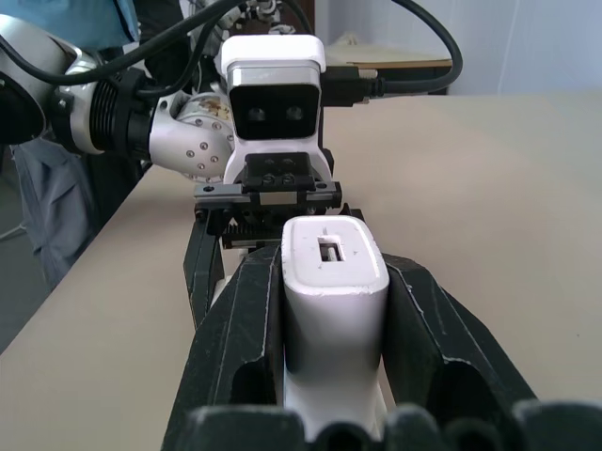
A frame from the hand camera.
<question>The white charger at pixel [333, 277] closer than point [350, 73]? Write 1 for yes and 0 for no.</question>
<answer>1</answer>
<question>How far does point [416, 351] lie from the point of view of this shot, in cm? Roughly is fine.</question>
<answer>It's about 7cm away.</answer>
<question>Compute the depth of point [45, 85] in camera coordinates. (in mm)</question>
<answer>Depth: 243mm.</answer>
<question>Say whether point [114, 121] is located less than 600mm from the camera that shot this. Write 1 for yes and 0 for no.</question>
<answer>1</answer>
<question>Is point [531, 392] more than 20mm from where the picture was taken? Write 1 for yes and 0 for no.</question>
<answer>1</answer>
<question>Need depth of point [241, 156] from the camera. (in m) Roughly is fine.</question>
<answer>Looks like 0.19m.</answer>
